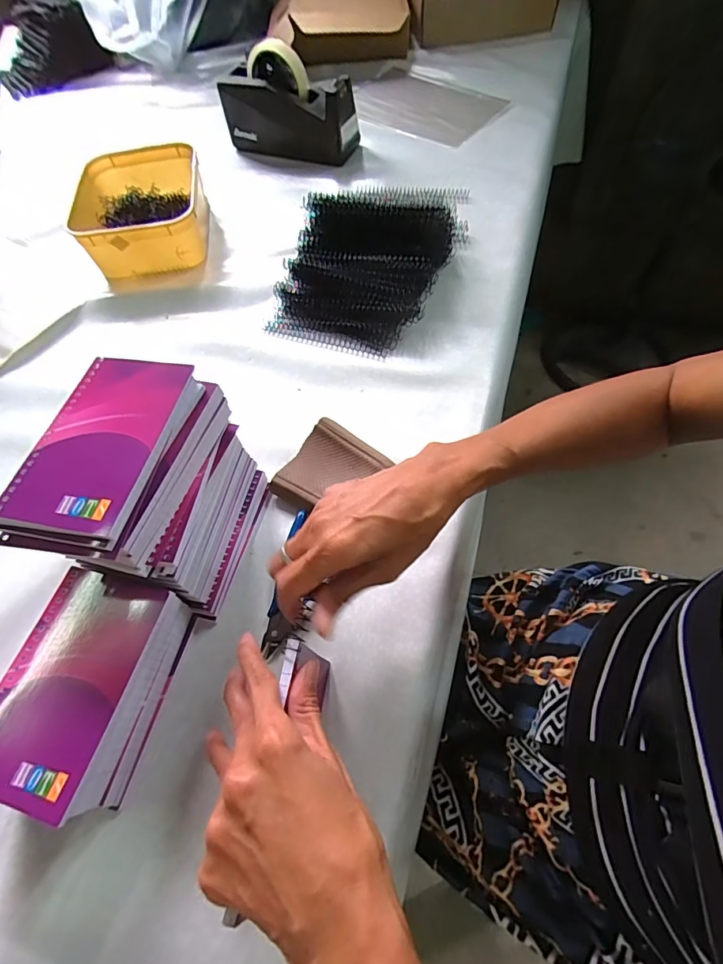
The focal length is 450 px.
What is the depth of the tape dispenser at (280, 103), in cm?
68.6
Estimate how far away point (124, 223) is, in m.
0.580
